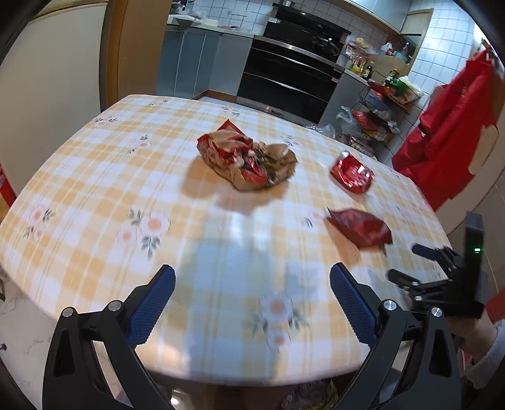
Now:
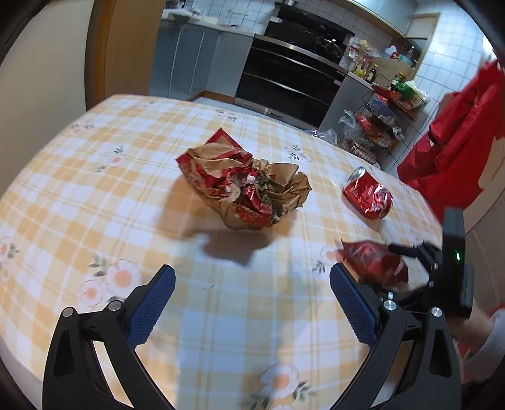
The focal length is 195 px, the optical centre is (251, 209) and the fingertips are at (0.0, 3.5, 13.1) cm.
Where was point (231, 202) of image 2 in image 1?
[238, 167]
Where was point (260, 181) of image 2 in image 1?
[258, 155]
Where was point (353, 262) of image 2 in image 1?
[338, 225]
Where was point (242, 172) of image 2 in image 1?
[245, 150]
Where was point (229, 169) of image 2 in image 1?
[236, 147]
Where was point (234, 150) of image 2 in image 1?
[239, 135]
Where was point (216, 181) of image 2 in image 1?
[226, 155]
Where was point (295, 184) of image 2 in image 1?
[285, 158]
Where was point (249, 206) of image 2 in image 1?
[250, 170]
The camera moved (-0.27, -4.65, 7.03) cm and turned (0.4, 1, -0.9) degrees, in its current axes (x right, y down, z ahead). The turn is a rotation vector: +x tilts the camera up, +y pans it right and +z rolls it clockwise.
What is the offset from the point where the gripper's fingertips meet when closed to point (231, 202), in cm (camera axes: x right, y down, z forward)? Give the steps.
In image 1: (238, 167)
Lens distortion: small
Corrected for the turn = (238, 167) rotated by (-0.4, -1, 0.9) degrees = (235, 168)
Shift in y = 168 - 202 = -34 px
Pixels from centre = 168 - 209 = -41 px
Depth = (focal length · move down - pixels from centre · move ahead) / shift = (195 · (-4.65) - (-41) · 7.03) / (-34) = (-906.75 - (-288.23)) / (-34) = -618.52 / (-34) = 18.2 cm
Right of the camera = (x - centre x) · depth / focal length = (231 - 251) · 18.2 / 195 = -1.9 cm
Down from the camera = (y - centre y) · depth / focal length = (202 - 209) · 18.2 / 195 = -0.7 cm
From the fingertips = (right, down, depth) - fingertips = (-1.9, -0.7, 18.2) - (0.0, 3.5, 13.1) = (-1.9, -4.2, 5.1) cm
Between the fingers? no
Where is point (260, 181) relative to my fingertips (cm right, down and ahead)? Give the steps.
In image 1: (258, 155)
Lens distortion: too large to triangulate
Depth ≈ 20.3 cm
Right of the camera = (x - centre x) · depth / focal length = (260 - 251) · 20.3 / 195 = 0.9 cm
Down from the camera = (y - centre y) · depth / focal length = (181 - 209) · 20.3 / 195 = -2.9 cm
From the fingertips = (right, down, depth) - fingertips = (0.9, -2.9, 20.3) - (0.0, 3.5, 13.1) = (0.9, -6.4, 7.2) cm
Between the fingers? no
